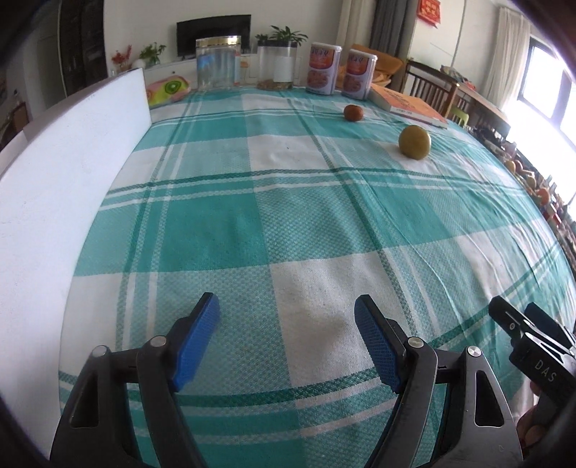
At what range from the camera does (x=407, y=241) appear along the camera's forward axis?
0.162 m

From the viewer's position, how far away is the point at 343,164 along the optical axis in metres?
0.220

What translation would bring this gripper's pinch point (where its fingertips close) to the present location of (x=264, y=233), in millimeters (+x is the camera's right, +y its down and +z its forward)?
(-14, -38, 24)

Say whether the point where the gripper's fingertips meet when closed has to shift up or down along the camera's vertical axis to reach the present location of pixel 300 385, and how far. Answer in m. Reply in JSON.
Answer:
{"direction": "down", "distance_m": 0.040}

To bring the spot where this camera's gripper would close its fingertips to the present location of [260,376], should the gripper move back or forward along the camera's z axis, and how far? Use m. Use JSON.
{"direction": "back", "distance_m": 0.033}

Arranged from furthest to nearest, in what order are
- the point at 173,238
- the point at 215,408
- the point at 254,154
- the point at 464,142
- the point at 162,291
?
1. the point at 464,142
2. the point at 254,154
3. the point at 173,238
4. the point at 162,291
5. the point at 215,408

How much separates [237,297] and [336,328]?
0.195 ft

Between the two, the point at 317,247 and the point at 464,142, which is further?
the point at 464,142

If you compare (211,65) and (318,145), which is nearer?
(318,145)

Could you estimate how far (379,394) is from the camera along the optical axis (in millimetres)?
92

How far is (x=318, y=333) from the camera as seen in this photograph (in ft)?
0.374

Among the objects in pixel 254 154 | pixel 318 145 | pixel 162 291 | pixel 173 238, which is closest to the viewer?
pixel 162 291

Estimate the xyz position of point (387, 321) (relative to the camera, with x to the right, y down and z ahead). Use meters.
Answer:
(0.044, 0.036, 0.084)

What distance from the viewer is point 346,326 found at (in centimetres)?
11.8

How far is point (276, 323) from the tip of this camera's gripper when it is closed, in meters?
0.019

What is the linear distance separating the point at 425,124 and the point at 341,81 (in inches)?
8.96

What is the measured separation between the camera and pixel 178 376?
5.8 centimetres

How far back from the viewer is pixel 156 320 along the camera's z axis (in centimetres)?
10.8

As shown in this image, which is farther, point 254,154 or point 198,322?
point 254,154

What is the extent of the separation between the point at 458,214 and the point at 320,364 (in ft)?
0.735

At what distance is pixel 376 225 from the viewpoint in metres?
0.168

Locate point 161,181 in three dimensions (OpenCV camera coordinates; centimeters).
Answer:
(-11.7, -5.4, 18.3)

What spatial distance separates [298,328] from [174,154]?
0.216 m

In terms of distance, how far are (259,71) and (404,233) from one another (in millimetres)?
430

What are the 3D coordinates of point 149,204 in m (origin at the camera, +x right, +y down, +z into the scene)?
(-0.116, -0.029, 0.164)

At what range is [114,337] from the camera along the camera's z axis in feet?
0.313

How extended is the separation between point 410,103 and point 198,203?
1.814 ft
